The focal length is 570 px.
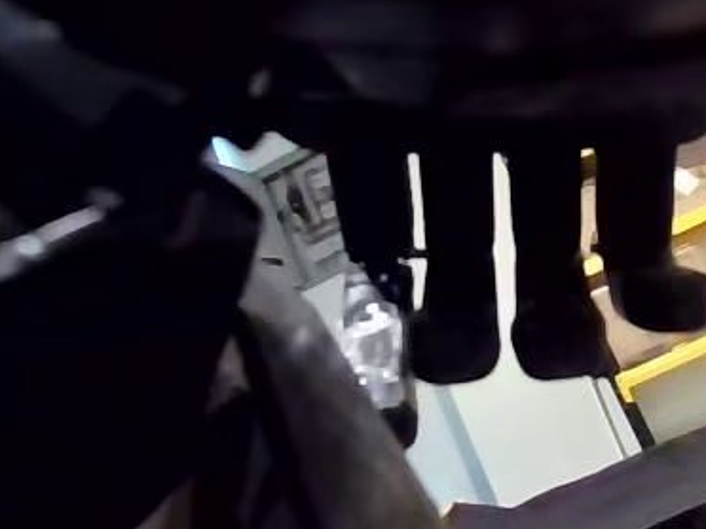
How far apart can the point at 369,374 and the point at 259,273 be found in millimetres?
29

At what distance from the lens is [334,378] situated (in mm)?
62

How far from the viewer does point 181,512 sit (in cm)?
6.2

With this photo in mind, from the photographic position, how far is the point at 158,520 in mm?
60

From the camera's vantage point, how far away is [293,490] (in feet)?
0.187

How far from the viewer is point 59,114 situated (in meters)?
0.054

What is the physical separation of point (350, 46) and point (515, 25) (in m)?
0.015

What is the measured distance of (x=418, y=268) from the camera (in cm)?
10.5

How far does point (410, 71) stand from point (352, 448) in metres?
0.037

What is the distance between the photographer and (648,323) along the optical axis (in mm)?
106

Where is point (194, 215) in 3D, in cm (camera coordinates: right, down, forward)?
(-1.3, -0.4, 5.4)

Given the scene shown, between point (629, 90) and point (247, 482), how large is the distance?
0.183ft

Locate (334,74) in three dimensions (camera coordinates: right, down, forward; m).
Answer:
(-0.001, -0.018, 0.056)

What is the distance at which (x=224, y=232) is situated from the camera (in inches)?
2.17

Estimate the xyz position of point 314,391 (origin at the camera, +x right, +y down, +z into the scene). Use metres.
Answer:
(-0.004, 0.013, 0.060)

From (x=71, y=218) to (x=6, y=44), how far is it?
17 mm

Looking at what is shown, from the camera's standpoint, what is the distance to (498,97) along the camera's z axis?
0.056 metres
